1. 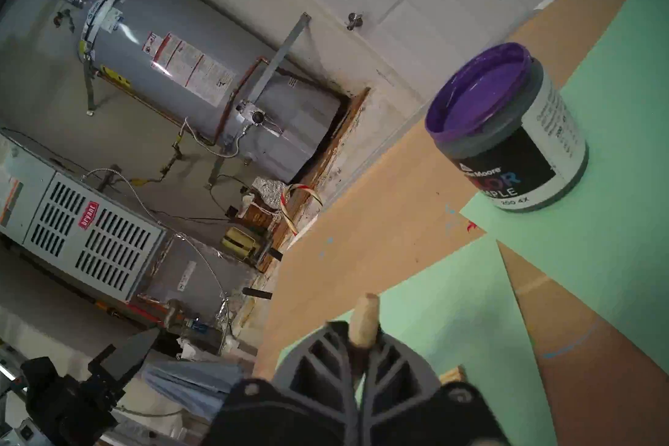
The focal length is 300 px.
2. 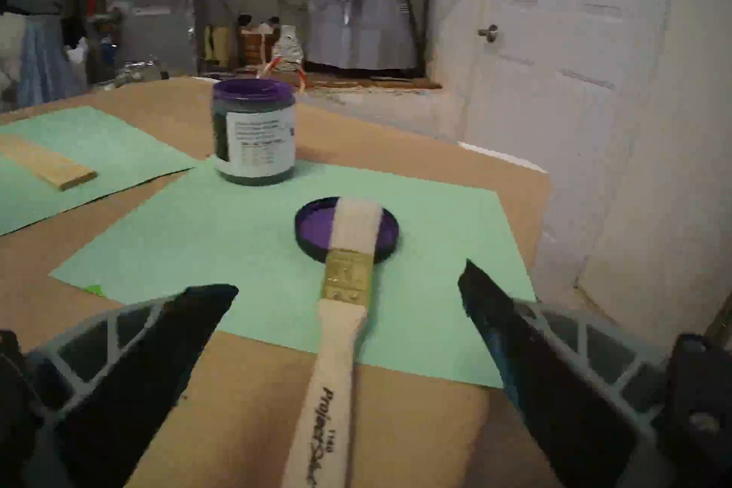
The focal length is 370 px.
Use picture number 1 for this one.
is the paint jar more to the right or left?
right
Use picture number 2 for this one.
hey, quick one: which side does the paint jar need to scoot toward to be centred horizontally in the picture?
right
